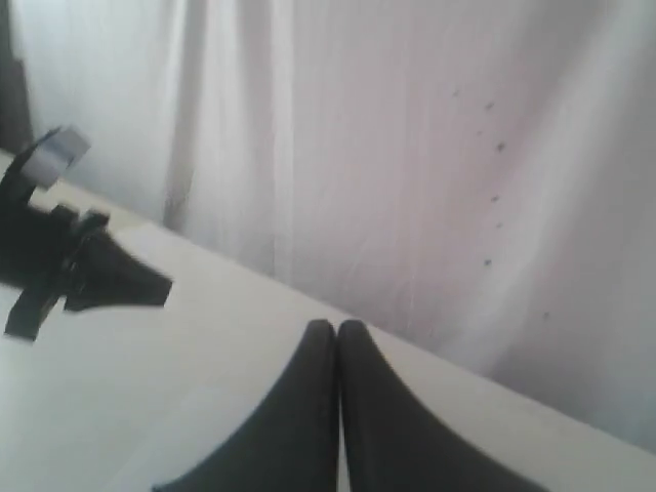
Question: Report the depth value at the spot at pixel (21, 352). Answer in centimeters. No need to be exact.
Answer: Depth: 82 cm.

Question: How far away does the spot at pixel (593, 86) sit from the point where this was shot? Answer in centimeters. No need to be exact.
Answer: It's roughly 68 cm from the lens.

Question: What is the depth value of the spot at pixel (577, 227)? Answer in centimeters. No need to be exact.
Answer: Its depth is about 73 cm.

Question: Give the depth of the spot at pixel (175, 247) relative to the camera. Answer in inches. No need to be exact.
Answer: The spot at pixel (175, 247) sits about 49 in away.

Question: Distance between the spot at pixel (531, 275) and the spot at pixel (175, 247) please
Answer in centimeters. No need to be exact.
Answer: It's about 83 cm.

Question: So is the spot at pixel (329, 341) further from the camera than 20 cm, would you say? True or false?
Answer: False.

